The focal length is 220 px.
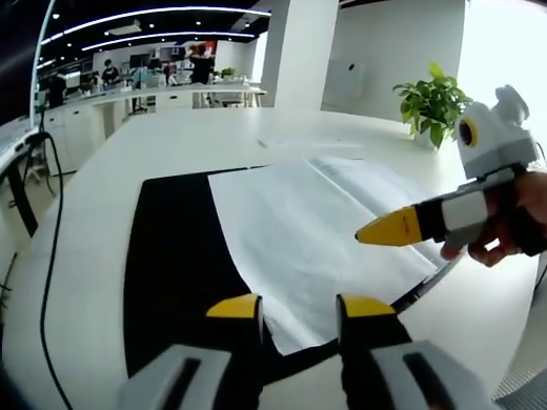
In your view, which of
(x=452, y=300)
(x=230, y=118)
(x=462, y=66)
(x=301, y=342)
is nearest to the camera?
(x=301, y=342)

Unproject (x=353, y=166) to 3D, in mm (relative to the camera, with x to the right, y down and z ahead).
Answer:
(156, -74, 406)

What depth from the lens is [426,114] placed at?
2.201ft

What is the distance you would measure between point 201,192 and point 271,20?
10.919 ft

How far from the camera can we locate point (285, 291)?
0.178 m

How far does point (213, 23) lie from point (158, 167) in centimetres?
703.4

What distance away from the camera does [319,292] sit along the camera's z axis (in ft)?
0.579

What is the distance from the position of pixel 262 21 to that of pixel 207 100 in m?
3.518

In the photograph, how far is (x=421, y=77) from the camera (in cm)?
193.7

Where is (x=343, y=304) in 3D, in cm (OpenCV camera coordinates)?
(3.3, 4.9, 9.7)

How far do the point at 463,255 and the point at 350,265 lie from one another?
180 millimetres

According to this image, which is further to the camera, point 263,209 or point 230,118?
point 230,118

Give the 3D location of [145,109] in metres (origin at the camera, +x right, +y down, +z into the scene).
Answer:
(-3.043, -2.125, 4.186)

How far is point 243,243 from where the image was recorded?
0.744 feet

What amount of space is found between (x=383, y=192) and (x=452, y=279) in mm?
180

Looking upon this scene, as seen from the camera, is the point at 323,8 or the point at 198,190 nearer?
the point at 198,190

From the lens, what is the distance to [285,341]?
0.139m

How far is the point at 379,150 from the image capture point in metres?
0.583

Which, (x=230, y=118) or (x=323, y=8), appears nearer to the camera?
(x=230, y=118)

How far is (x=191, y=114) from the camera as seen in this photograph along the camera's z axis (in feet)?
2.637

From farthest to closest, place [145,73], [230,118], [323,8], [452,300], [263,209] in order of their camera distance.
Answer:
1. [145,73]
2. [323,8]
3. [230,118]
4. [263,209]
5. [452,300]

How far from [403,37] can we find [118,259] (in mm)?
3467

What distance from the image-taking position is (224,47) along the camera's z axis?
548.4 centimetres
